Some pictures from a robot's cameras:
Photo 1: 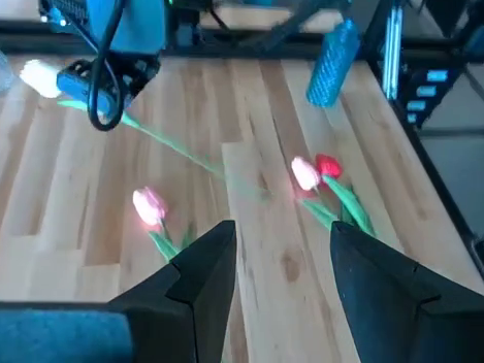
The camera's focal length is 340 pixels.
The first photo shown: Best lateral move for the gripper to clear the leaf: left.
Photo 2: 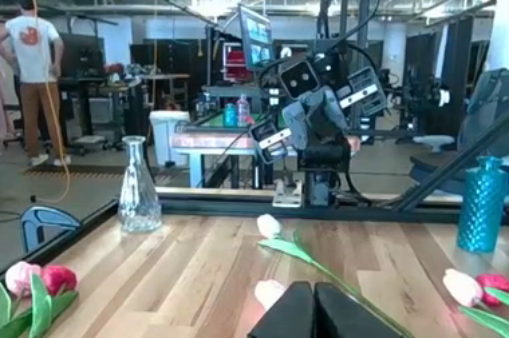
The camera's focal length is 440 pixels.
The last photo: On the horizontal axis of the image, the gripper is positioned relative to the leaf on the right.
